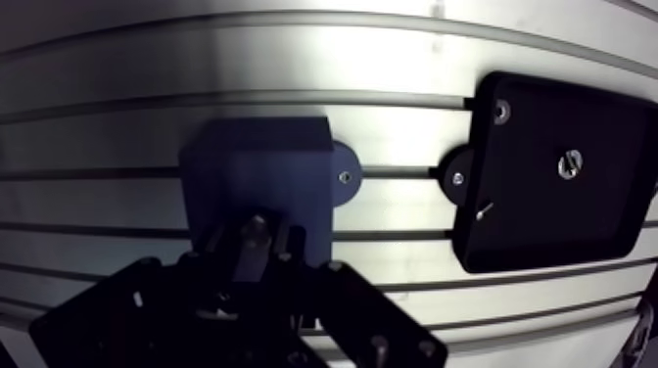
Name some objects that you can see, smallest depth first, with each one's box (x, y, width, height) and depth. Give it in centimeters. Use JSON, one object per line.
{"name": "metal screw", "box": [418, 341, 18, 16], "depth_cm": 9.1}
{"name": "metal screw", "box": [371, 335, 18, 33], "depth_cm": 9.4}
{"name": "metal screw", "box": [241, 214, 31, 34], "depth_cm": 17.2}
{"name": "metal screw", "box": [494, 100, 17, 25], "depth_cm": 22.7}
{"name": "metal screw", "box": [558, 150, 25, 30], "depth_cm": 24.0}
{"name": "black plastic tray", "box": [453, 72, 205, 200], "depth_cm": 24.6}

